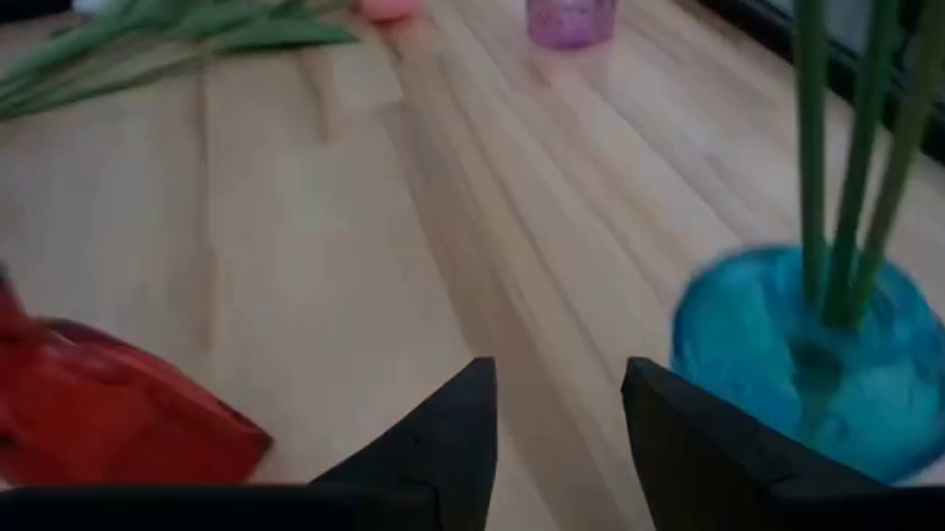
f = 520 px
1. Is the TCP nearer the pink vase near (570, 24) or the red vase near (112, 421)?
red vase
